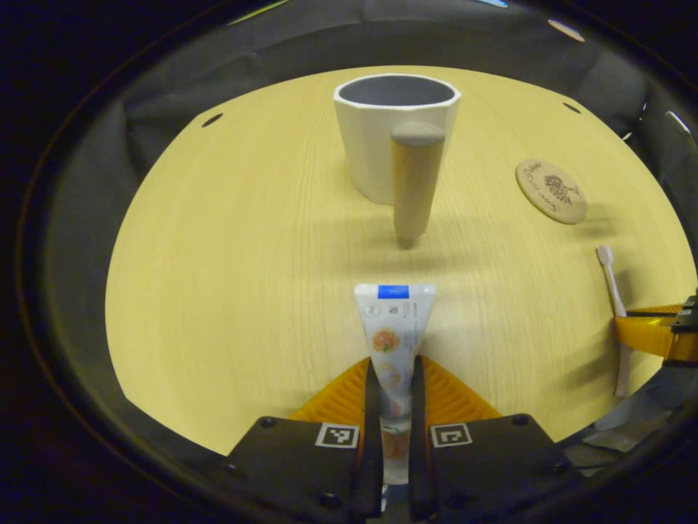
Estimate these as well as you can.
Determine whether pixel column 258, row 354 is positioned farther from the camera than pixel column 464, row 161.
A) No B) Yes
A
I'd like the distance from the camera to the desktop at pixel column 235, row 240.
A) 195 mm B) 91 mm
A
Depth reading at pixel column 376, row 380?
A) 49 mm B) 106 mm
B
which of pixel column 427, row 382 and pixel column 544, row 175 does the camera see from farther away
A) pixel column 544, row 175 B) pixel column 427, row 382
A
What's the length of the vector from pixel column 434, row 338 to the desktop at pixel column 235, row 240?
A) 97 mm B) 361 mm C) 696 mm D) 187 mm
D
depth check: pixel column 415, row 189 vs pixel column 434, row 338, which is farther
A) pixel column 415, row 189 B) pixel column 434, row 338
B
